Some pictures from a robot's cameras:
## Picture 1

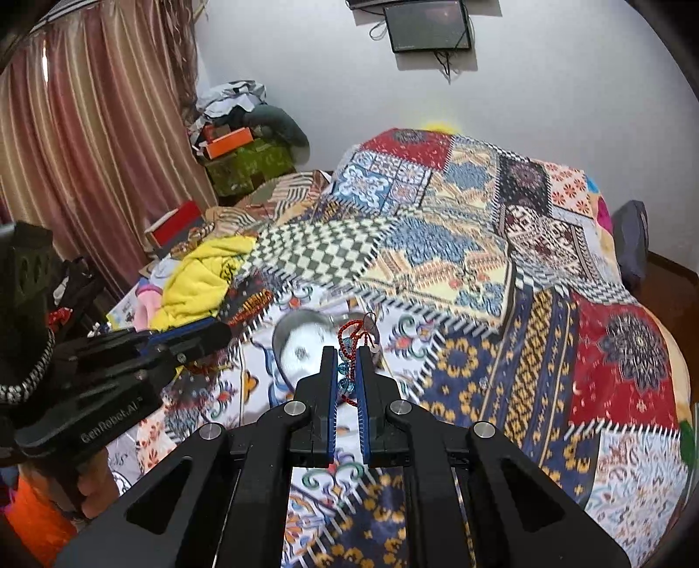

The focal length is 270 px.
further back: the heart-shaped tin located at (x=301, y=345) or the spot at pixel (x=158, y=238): spot at pixel (x=158, y=238)
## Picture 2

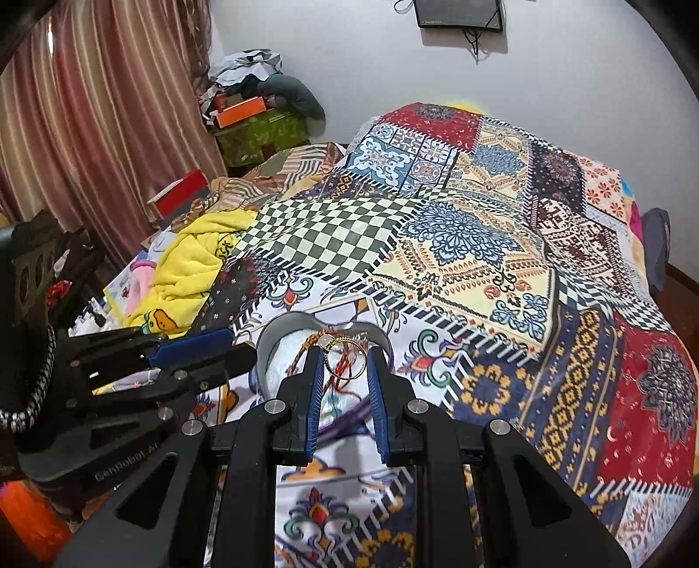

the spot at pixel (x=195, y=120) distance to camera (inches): 51.9
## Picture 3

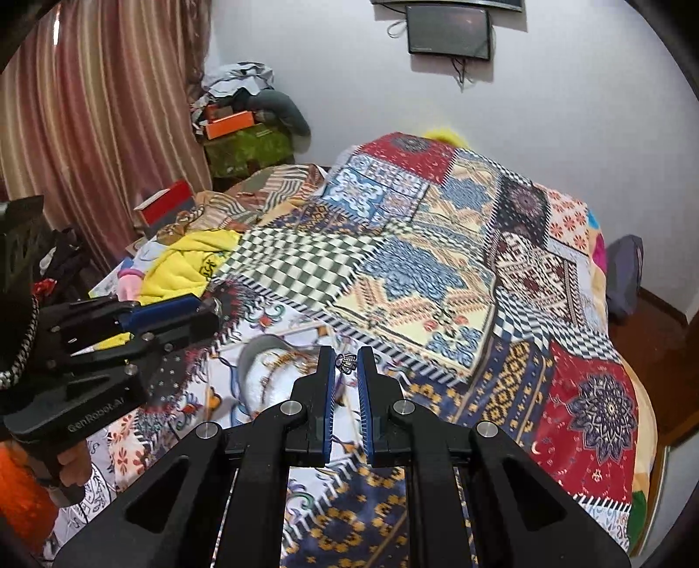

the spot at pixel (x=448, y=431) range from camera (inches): 2.7
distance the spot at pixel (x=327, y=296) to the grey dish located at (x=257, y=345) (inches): 4.1
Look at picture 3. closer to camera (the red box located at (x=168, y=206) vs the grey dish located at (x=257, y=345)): grey dish
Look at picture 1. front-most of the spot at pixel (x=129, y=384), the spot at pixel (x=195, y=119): spot at pixel (x=129, y=384)
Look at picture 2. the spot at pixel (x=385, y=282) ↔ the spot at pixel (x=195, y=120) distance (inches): 72.0
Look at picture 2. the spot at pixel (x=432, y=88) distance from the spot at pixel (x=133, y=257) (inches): 77.5
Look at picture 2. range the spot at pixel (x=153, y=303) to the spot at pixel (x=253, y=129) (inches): 49.2
